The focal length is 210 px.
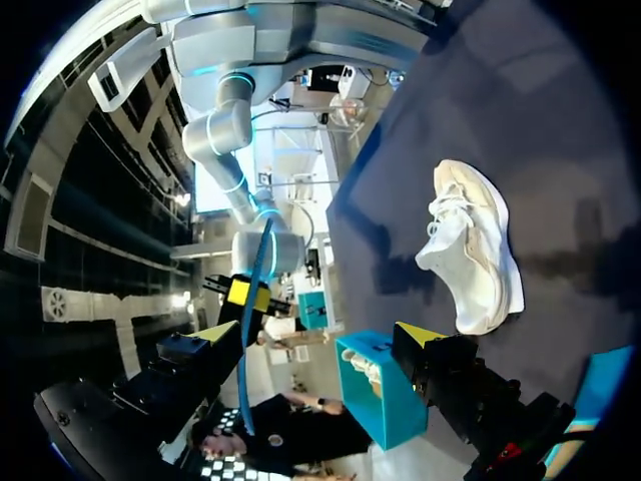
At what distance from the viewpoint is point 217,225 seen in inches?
263.99

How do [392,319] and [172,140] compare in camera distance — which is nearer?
[392,319]

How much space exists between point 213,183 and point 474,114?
84.16 inches

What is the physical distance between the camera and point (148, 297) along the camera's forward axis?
14.766 ft

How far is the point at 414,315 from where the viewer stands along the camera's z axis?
49.4 cm

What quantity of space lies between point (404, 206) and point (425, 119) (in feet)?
0.751

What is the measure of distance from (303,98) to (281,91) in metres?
0.335

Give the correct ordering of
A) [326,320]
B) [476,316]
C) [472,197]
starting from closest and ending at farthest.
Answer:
[476,316]
[472,197]
[326,320]

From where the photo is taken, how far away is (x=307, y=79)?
1.980 meters

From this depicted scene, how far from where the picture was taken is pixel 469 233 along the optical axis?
22.1cm

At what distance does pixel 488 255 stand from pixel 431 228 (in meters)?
0.105

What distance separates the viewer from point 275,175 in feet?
12.236

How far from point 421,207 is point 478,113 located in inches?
10.07

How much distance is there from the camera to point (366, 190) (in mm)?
703

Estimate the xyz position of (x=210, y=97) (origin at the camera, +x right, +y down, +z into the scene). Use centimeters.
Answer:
(-37.1, -50.8, 52.5)

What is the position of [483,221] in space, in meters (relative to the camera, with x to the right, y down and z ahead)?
(0.230, -0.033, 0.230)

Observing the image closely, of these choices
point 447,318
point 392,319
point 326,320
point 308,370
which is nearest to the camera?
point 447,318

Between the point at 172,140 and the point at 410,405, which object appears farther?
the point at 172,140

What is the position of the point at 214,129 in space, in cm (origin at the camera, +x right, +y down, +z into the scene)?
(-25.0, -27.9, 41.1)

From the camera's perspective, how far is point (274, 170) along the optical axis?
3650 mm

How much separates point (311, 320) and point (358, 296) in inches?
31.82

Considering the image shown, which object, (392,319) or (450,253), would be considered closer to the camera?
(450,253)

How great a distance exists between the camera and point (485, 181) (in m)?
0.242
